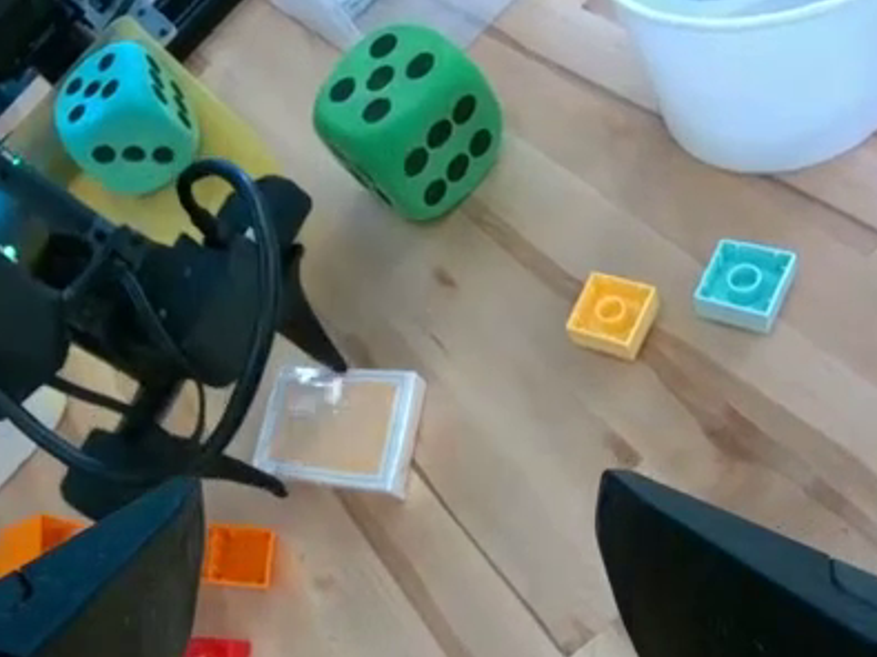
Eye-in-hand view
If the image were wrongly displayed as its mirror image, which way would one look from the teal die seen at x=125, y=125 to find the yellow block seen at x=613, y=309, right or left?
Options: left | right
left
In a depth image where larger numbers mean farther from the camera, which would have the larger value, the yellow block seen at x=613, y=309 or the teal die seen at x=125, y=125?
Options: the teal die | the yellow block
the teal die
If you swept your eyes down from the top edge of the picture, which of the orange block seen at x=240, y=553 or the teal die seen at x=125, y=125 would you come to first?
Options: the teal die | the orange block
the teal die
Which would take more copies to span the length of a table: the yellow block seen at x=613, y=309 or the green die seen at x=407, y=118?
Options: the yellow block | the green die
the yellow block
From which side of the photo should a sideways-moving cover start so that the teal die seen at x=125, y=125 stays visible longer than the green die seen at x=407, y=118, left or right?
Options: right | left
right
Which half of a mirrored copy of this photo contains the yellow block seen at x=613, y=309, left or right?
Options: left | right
left
